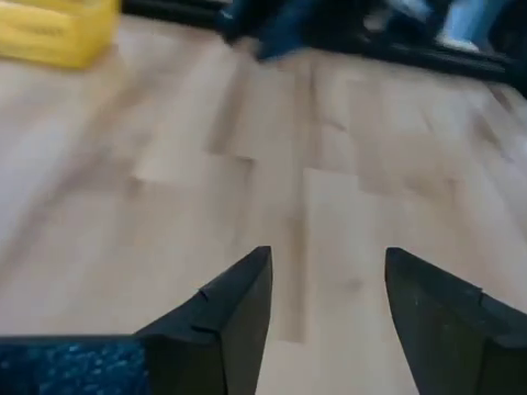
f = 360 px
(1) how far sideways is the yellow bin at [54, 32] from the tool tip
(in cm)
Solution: 23.6 cm left to line up with the yellow bin at [54, 32].
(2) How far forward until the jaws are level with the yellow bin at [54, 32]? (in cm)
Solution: Around 26.1 cm to go.
